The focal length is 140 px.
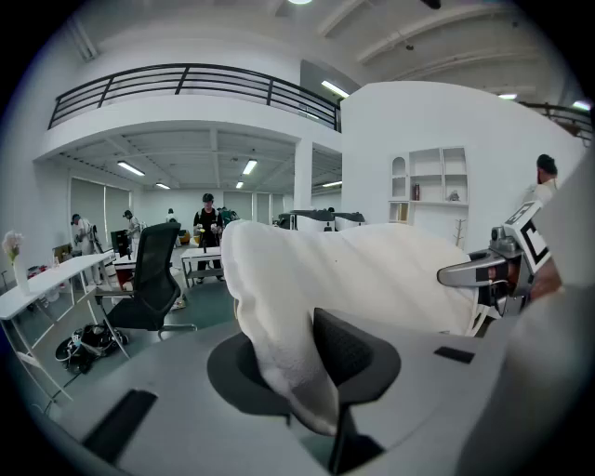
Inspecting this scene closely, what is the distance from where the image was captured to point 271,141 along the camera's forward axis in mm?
2595

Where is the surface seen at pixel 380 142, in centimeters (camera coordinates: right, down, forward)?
(127.2, -153.9, 178.5)

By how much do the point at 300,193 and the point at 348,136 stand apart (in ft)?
5.236

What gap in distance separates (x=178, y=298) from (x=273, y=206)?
546.4 centimetres

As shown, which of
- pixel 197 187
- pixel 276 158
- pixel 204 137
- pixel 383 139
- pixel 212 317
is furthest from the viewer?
pixel 197 187

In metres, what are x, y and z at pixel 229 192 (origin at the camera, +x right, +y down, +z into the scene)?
(-3.103, -2.056, 5.603)

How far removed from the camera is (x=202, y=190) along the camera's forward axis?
17.042ft

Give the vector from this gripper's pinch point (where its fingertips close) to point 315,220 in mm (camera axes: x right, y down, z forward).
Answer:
(166, -268, 1459)

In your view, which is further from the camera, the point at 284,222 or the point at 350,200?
the point at 350,200

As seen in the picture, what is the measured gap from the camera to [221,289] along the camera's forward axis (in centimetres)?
184.9

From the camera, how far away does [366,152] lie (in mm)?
2049

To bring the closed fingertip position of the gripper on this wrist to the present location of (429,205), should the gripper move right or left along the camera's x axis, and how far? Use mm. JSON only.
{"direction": "right", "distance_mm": 1608}

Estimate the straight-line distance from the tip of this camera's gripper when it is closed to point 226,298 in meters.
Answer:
1.920

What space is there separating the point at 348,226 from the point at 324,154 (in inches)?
89.24

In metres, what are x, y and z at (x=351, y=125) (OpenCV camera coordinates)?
(1.007, -2.244, 2.203)

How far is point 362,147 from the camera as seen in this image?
211.6 cm

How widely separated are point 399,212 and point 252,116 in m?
2.488

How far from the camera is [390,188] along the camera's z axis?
63.98 inches

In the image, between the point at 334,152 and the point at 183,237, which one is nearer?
the point at 334,152

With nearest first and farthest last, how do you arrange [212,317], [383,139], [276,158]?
[212,317]
[383,139]
[276,158]

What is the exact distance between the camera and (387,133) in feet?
5.407

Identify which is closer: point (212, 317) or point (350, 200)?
point (212, 317)

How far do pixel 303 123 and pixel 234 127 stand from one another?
3.782ft

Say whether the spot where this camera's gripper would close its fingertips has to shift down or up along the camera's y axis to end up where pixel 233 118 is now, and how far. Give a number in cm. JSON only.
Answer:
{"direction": "up", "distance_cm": 178.2}

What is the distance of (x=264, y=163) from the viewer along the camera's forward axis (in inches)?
151.83

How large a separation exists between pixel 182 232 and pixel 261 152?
5.065 meters

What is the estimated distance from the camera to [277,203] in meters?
6.346
